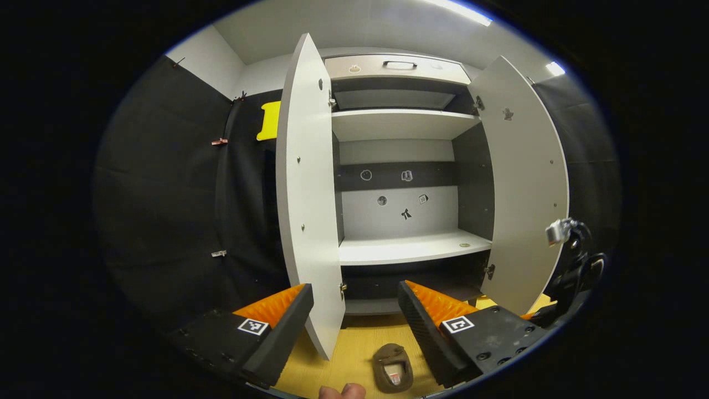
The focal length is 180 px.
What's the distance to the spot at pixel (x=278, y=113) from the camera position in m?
0.874 m.
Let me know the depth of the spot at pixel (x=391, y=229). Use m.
0.707 m.
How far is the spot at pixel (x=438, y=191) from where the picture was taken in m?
0.688 m.
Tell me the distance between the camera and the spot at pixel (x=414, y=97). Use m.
0.581 m.
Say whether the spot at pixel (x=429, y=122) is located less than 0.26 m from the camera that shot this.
No.
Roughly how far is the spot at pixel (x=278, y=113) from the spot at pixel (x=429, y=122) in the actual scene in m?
0.859 m.
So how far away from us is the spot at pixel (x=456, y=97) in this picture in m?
0.513 m.
